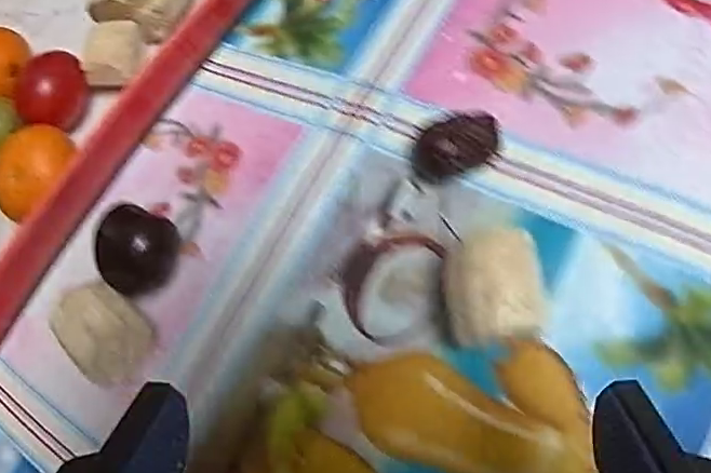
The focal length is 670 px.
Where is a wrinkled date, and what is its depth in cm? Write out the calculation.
Position in the image: (451, 147)
Opposite edges: (411, 164), (499, 127)
Size in pixels = sqrt((499 - 411)**2 + (164 - 127)**2) = 95 px
Actual size ~ 2.7 cm
Depth = focal length * actual size / size in pixels = 670 * 2.7 / 95 = 19.0 cm
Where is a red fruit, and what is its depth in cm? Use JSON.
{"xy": [49, 88], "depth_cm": 21.3}
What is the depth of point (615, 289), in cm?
17.1
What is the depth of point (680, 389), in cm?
15.6
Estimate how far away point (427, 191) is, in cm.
19.6
